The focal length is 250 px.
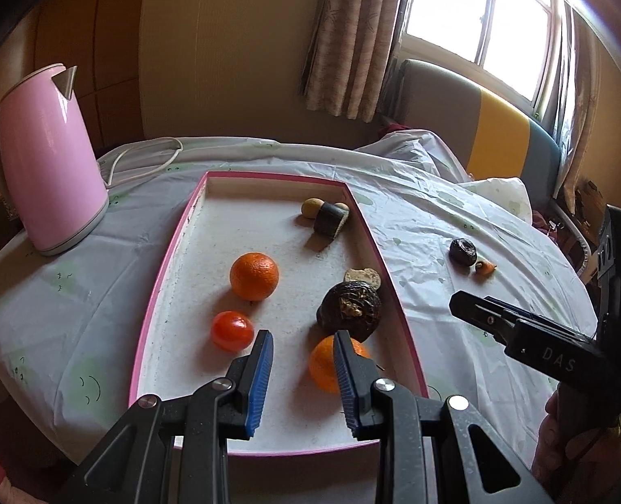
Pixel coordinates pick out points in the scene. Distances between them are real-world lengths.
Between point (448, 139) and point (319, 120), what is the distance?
63.3cm

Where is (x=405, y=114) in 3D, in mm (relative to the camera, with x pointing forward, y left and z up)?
(914, -413, 603)

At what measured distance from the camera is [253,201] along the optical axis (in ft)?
1.009

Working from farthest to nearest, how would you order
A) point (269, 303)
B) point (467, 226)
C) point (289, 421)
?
point (467, 226)
point (269, 303)
point (289, 421)

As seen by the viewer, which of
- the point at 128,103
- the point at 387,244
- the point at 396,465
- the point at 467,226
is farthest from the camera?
the point at 128,103

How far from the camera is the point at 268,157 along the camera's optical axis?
1.362 feet

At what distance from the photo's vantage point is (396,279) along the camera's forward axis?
25.8cm

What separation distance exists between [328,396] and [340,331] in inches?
2.95

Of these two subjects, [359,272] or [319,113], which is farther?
[319,113]

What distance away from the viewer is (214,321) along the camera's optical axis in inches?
6.21

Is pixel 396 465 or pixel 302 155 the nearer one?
pixel 396 465

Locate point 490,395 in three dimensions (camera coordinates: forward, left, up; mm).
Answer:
(161, -173, -131)

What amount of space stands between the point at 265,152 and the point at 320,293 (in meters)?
0.301

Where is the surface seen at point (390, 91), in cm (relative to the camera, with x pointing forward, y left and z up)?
(97.7, -38.7, 77.7)

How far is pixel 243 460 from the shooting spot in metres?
0.112

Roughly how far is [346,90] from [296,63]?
0.321 m

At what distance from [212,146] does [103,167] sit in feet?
0.795

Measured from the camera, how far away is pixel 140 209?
10.92 inches

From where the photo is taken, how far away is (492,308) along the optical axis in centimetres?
12.4

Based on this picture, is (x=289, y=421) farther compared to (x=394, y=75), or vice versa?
(x=394, y=75)

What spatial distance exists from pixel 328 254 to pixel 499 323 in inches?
7.09

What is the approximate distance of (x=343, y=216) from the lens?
10.23 inches

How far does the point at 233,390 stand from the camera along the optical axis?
0.068 metres
